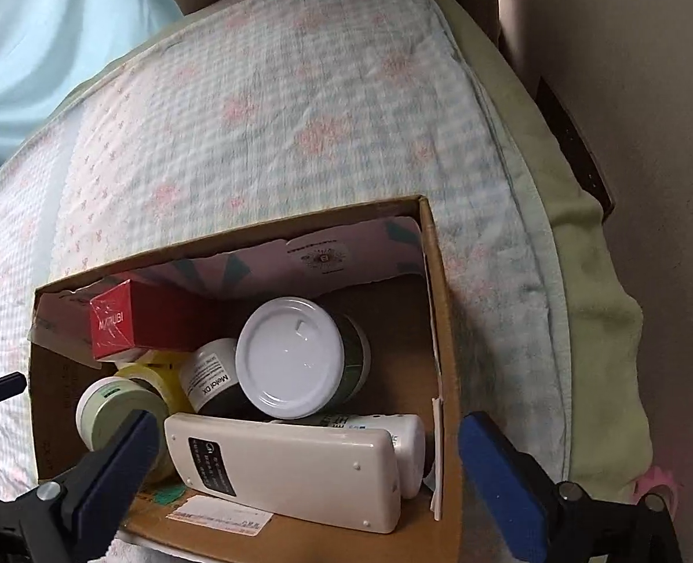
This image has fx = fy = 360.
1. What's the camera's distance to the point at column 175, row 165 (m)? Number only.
0.337
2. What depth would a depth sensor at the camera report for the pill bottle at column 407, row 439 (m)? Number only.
0.169
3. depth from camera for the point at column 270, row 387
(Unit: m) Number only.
0.192
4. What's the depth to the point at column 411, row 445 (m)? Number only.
0.168
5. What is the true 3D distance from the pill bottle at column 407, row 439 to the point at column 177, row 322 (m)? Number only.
0.156
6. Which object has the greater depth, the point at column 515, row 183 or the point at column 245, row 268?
point at column 515, row 183
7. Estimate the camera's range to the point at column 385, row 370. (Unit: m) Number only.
0.226
